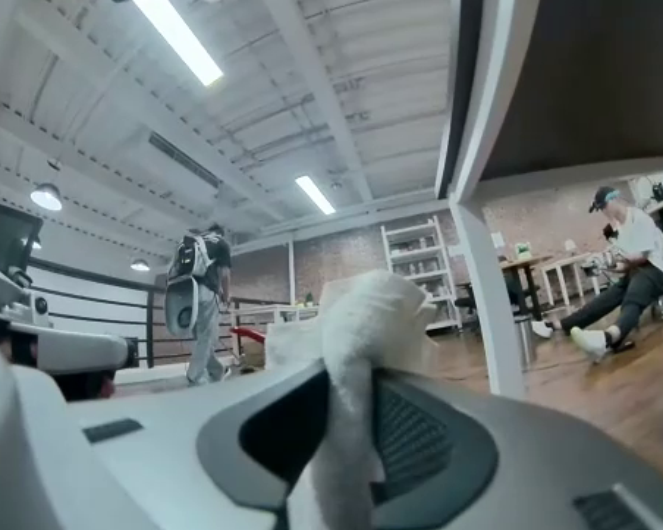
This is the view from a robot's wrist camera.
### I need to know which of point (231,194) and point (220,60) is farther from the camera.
Point (231,194)

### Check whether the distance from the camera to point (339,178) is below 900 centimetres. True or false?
True

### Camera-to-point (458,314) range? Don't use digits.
Three hundred six centimetres

